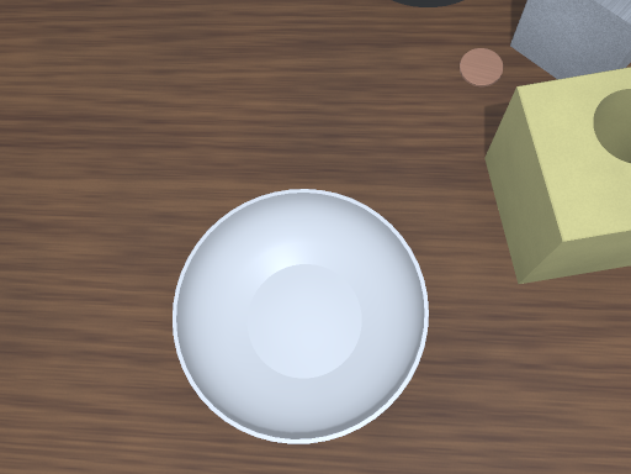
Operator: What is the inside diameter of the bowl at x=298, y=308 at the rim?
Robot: 99 mm.
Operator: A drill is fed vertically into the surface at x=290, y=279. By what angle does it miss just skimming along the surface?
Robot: 90 degrees.
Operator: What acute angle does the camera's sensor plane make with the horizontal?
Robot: 18 degrees.
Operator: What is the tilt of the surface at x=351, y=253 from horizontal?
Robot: 27 degrees.
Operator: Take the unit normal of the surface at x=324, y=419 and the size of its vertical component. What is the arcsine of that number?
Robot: 49 degrees.
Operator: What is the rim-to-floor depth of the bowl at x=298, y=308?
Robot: 25 mm.
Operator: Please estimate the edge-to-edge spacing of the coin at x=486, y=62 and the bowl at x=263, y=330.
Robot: 92 mm.
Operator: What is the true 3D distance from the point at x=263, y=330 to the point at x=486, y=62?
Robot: 168 mm.
